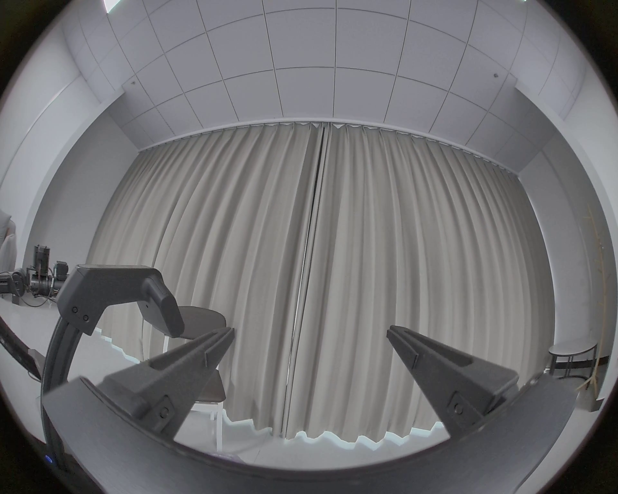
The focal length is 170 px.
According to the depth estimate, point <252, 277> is 109 centimeters from the camera.
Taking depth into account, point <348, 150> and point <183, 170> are 190 centimeters apart.
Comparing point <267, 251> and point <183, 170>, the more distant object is point <183, 170>.
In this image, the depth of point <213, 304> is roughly 104 centimeters.
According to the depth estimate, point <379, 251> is 108 centimeters from the camera.
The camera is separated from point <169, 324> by 22 centimeters.
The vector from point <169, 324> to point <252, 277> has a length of 88 centimeters.
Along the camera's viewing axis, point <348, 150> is 146 centimeters out.
